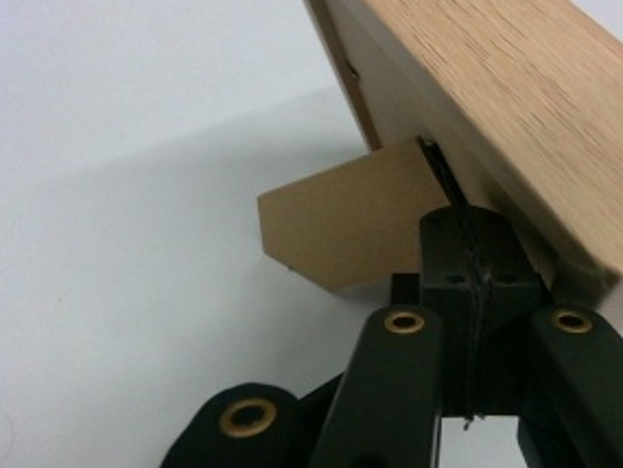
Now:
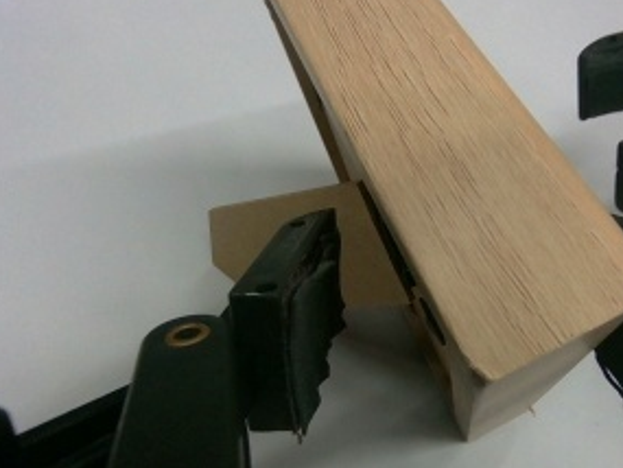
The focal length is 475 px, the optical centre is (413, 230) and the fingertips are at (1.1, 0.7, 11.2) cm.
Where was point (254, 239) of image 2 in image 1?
[308, 218]
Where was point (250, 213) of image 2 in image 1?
[302, 191]
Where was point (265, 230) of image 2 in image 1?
[321, 207]
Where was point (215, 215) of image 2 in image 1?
[263, 201]
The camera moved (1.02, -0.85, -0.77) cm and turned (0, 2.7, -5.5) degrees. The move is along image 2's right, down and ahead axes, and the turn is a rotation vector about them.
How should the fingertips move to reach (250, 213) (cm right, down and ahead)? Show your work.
Same point in image 1: (302, 191)
Lens distortion: small
With the camera's turn undone = (302, 191) rotated by (0, -2.7, 5.5) degrees = (282, 179)
Parallax in y = 179 - 213 = -34 px
Pixels from centre = 179 - 230 = -51 px
Depth = (focal length × move down - pixels from centre × move ahead) / parallax = (475 × (-0.85) - (-51) × (-0.77)) / (-34) = (-403.75 - 39.27) / (-34) = -443.02 / (-34) = 13.0 cm
Right of the camera = (x - centre x) × depth / focal length = (250 - 413) × 13.0 / 475 = -4.5 cm
Down from the camera = (y - centre y) × depth / focal length = (213 - 230) × 13.0 / 475 = -0.5 cm
Offset = (right, down, depth) - fingertips = (-4.5, -0.5, 13.0) - (1.1, 0.7, 11.2) = (-5.6, -1.2, 1.8) cm
Would the fingertips close on that exact spot? no
